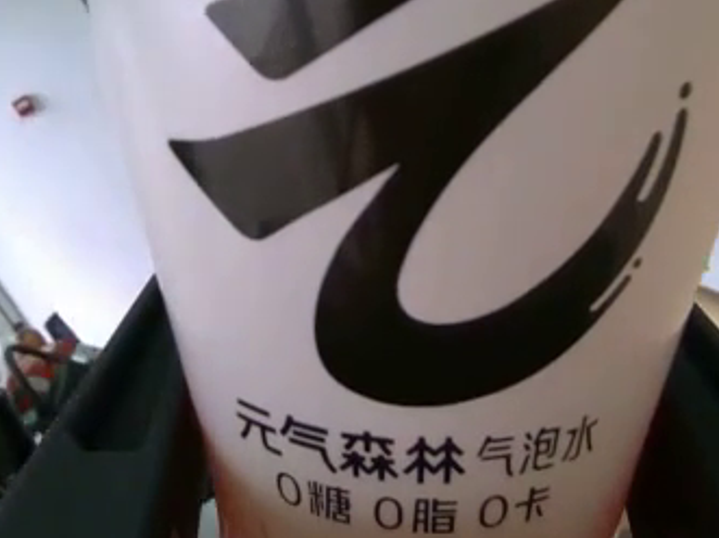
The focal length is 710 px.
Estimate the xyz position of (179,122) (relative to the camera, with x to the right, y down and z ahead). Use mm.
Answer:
(-15, -13, 61)

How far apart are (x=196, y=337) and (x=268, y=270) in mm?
16

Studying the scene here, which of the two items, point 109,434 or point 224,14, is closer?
point 224,14

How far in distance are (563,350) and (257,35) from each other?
40 mm

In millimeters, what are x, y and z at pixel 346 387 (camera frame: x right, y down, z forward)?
(-1, 12, 69)

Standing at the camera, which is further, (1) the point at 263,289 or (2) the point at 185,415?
(2) the point at 185,415

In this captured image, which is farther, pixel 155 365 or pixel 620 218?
pixel 155 365

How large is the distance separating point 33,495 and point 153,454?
1.2cm

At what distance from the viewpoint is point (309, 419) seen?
72 millimetres

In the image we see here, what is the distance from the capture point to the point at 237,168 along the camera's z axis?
0.060 metres

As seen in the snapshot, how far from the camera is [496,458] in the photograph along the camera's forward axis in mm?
73

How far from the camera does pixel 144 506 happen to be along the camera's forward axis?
0.237 feet

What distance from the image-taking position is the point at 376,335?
2.58 inches

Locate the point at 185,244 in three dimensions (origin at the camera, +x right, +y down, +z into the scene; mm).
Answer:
(-17, -2, 68)

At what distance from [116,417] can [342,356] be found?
0.035m

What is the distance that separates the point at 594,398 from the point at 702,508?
19 millimetres

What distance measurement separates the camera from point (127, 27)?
60 mm

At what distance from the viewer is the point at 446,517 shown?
7.7 cm

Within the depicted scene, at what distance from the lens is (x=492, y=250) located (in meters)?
0.061

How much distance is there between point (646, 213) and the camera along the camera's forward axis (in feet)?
0.205
